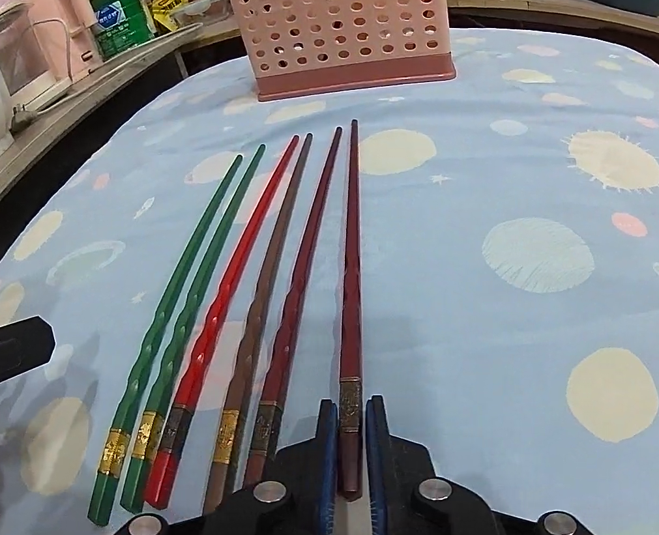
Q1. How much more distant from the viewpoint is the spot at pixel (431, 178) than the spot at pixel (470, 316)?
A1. 6.5 cm

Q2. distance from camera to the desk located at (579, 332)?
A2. 12.5 cm

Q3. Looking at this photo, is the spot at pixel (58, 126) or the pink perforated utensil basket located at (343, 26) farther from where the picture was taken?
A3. the spot at pixel (58, 126)

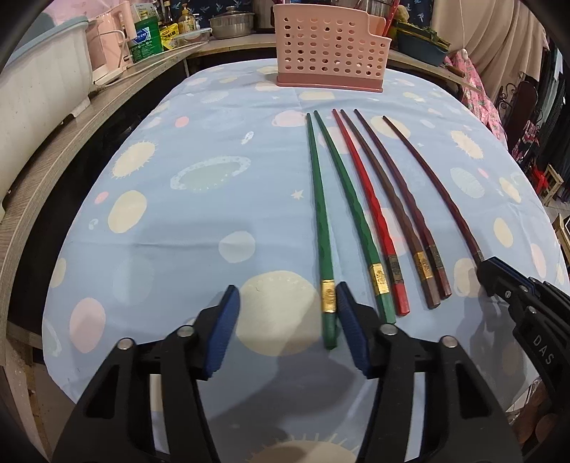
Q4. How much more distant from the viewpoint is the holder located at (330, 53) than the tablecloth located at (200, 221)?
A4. 9.3 cm

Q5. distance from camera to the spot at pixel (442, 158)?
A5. 19.7 cm

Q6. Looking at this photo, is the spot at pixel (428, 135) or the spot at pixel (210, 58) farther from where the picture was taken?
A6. the spot at pixel (210, 58)

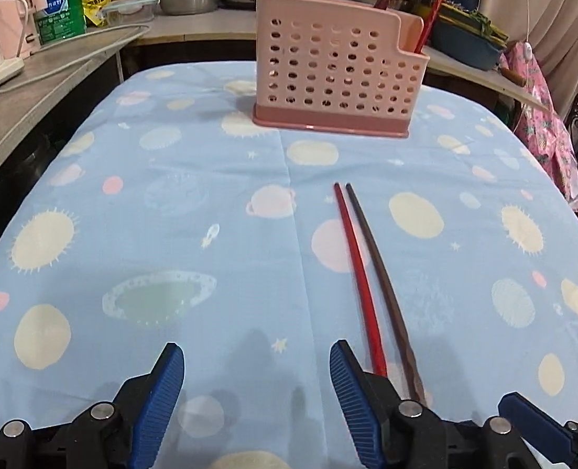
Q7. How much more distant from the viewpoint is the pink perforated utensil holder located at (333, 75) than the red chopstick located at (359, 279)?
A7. 8.7 cm

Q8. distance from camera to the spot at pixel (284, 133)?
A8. 32.9 cm

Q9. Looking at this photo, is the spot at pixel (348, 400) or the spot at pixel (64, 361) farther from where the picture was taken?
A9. the spot at pixel (64, 361)

